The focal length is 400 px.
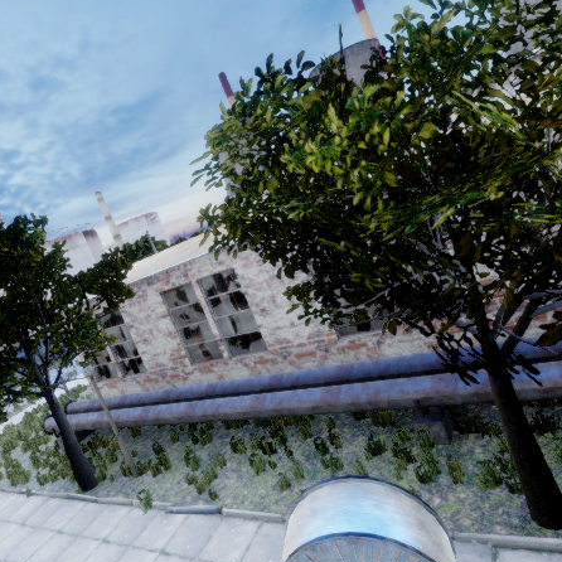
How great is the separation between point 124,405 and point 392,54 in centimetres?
1364

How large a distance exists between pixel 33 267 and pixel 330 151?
31.0ft

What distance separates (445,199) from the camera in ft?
9.22

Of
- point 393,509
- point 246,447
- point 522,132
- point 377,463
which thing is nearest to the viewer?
point 522,132

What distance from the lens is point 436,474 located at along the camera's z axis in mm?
7704

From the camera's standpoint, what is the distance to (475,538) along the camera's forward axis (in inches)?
248

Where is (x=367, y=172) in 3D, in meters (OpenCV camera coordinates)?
(0.97, -1.27, 4.72)

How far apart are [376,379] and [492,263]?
5.44 meters

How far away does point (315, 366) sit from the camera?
43.4 feet

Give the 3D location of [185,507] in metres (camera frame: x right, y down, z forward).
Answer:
(-2.18, 5.03, 9.21)

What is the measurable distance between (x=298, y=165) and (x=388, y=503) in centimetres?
397

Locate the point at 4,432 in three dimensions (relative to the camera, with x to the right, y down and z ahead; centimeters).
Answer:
(-1458, 796, 2034)

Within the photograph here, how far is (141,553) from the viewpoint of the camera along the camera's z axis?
28.0 feet

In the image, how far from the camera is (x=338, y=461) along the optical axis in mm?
8948

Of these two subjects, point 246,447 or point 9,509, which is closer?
point 246,447

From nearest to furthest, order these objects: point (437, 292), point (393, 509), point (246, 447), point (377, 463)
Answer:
point (437, 292)
point (393, 509)
point (377, 463)
point (246, 447)

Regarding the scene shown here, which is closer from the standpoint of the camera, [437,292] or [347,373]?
[437,292]

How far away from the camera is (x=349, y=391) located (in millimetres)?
9121

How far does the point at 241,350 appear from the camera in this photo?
15.6 metres

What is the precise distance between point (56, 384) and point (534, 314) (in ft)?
34.8

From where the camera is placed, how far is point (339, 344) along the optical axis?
12.6 meters

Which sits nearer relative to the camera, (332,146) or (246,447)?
(332,146)

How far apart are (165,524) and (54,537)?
139 inches
